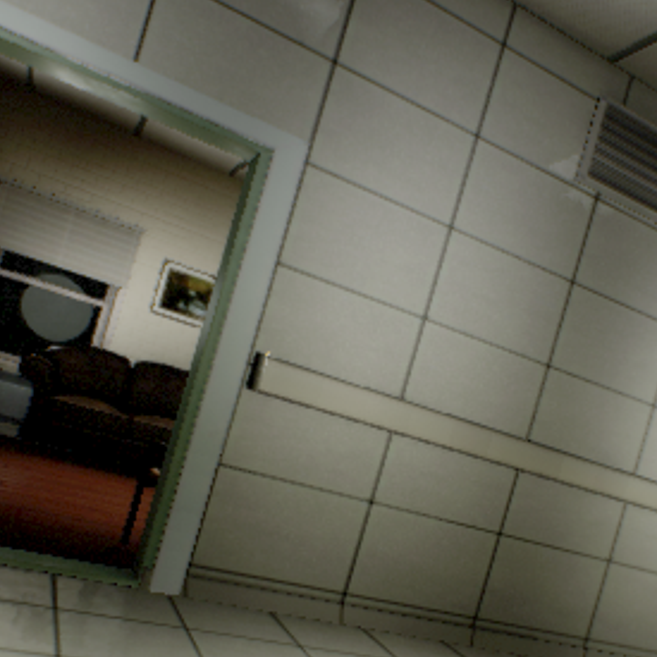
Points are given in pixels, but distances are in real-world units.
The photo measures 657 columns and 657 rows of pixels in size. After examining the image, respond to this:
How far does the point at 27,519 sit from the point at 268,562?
4.93 feet

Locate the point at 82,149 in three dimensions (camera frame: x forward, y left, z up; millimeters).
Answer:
(8285, 2416, 1710)

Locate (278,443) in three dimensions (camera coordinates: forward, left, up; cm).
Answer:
(367, 23, -57)

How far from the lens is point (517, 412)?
413 cm

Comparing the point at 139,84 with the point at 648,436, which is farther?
the point at 648,436

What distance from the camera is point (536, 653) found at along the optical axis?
4109 mm

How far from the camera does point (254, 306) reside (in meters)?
3.64

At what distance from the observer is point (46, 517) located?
445 cm

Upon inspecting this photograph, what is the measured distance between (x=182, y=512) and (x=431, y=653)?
1409 millimetres

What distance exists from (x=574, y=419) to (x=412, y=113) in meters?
1.87

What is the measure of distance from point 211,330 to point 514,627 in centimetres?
236

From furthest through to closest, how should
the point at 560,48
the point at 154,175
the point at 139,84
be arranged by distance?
the point at 154,175 > the point at 560,48 > the point at 139,84

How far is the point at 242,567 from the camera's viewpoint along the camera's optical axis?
11.8 feet

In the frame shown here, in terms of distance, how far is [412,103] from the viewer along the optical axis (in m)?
3.97

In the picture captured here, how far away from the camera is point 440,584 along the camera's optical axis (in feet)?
12.9

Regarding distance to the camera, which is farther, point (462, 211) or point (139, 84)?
point (462, 211)

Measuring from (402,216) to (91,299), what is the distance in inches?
206

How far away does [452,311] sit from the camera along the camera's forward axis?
4.01 m

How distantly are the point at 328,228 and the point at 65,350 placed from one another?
471 centimetres

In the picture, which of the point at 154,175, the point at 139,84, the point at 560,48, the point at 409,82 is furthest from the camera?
the point at 154,175

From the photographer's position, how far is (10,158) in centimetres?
806

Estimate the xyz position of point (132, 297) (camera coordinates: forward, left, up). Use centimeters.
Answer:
(837, 201, 26)
